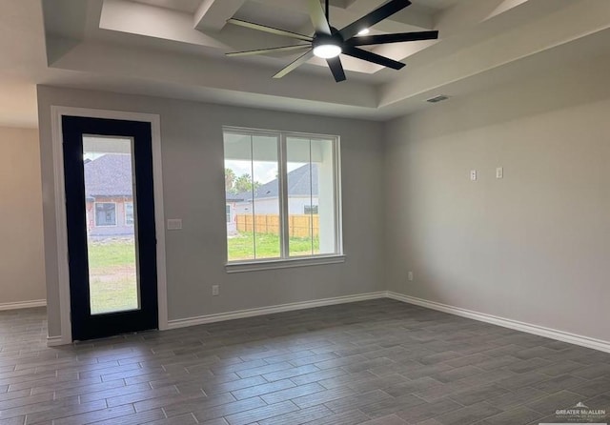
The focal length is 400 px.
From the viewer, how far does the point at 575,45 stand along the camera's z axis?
313cm

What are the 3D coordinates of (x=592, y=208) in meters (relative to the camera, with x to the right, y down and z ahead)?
(2.56, -0.04, 3.53)

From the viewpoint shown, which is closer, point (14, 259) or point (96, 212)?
point (96, 212)

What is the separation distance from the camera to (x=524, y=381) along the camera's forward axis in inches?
114

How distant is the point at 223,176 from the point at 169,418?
2869 mm

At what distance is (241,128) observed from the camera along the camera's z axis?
4.90m

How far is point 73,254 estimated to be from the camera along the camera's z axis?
4078 millimetres

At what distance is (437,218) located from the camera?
5102 millimetres

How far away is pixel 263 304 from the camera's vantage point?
502 cm

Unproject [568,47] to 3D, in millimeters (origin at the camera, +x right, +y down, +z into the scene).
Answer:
(2106, -1322, 3164)

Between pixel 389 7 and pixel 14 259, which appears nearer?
pixel 389 7

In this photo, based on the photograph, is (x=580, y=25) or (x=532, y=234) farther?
(x=532, y=234)

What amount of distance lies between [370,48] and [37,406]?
426cm

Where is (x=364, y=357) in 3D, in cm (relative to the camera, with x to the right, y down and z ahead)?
(52, 128, 348)

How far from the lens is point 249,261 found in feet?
16.2

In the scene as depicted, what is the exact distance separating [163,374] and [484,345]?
287cm

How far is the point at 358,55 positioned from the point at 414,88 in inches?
75.3

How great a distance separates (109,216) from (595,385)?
454 cm

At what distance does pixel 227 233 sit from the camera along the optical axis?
4848 mm

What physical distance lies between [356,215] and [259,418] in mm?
3634

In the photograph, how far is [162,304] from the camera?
174 inches

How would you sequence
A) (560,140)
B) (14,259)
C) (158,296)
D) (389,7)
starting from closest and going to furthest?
(389,7) → (560,140) → (158,296) → (14,259)

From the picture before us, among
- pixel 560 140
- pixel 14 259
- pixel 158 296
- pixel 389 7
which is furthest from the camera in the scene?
pixel 14 259
